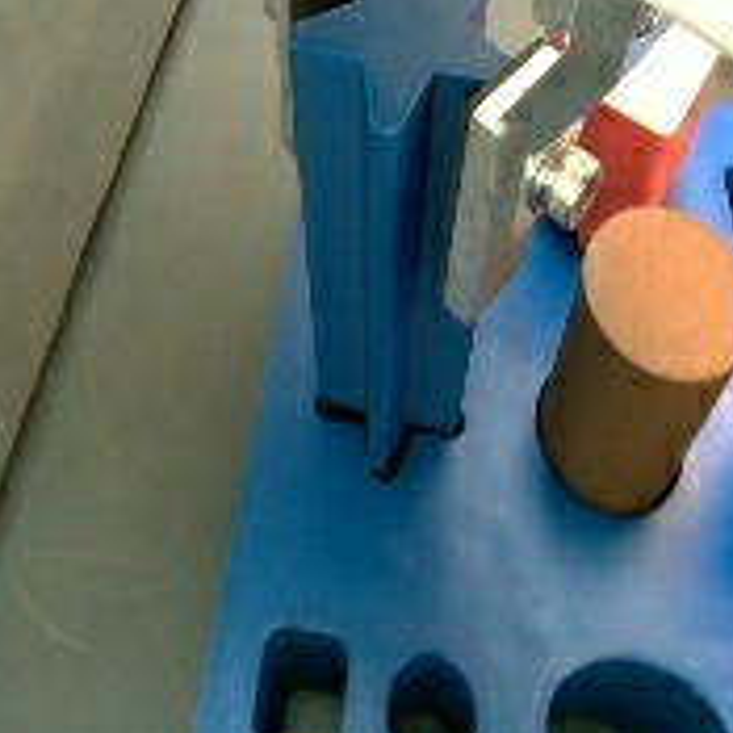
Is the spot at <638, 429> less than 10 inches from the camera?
Yes.
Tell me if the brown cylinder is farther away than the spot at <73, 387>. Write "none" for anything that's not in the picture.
No.
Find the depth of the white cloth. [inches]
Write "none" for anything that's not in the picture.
none
